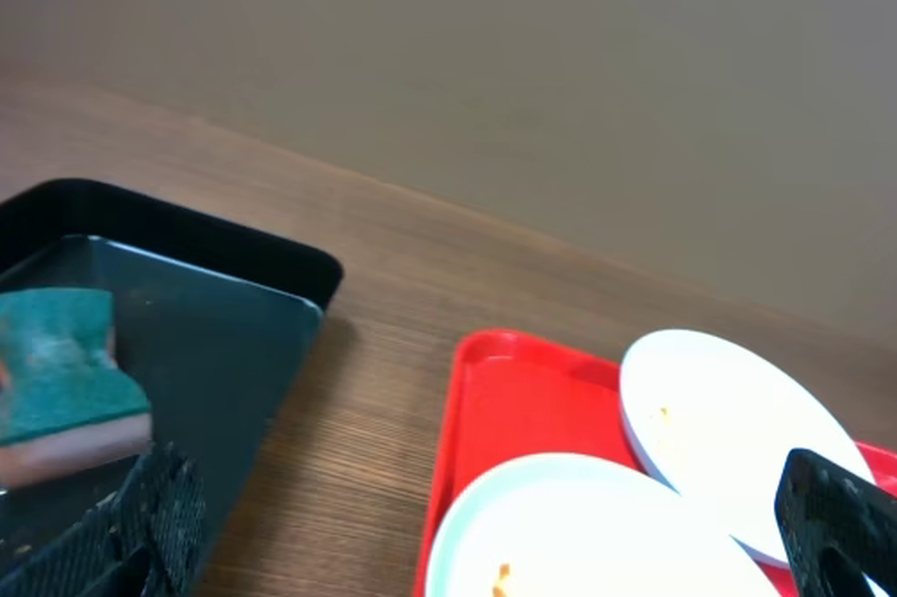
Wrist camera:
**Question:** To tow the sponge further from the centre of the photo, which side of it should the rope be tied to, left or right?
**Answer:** Left.

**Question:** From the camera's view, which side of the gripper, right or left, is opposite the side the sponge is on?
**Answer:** Right.

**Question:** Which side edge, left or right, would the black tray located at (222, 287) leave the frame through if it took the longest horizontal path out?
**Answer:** Right.

